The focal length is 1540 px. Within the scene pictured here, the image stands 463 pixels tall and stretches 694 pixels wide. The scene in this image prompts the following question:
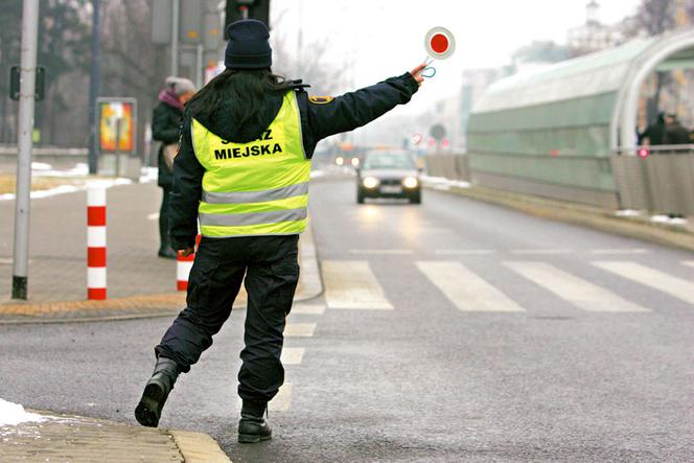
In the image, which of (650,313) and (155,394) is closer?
(155,394)

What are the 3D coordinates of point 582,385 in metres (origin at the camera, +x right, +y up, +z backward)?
(1.21, -0.79, -7.88)

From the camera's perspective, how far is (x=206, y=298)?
247 inches

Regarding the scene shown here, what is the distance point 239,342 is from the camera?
9555 millimetres

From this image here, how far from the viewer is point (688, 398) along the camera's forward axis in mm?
7445

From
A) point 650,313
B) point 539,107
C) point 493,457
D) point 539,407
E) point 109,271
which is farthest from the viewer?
point 539,107

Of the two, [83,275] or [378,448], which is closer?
[378,448]

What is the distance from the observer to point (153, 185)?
133ft

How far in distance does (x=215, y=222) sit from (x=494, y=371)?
106 inches

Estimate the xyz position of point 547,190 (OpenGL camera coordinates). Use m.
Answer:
(4.56, 0.93, -35.12)

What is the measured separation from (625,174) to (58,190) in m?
12.8

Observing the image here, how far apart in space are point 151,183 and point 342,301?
30787mm

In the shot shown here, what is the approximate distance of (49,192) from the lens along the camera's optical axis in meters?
32.2

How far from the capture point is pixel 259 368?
6.19 metres

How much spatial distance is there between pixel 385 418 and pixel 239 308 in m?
5.06

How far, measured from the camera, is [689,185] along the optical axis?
2280cm

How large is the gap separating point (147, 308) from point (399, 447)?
532 cm

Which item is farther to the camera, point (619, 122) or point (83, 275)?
point (619, 122)

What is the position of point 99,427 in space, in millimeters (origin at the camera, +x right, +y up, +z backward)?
(-946, -752, -5895)

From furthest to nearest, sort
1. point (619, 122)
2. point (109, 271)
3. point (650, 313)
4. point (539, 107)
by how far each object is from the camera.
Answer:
point (539, 107) → point (619, 122) → point (109, 271) → point (650, 313)

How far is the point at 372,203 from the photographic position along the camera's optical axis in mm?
37156

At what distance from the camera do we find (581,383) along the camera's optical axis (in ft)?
26.1

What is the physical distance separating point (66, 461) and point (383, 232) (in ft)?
60.0
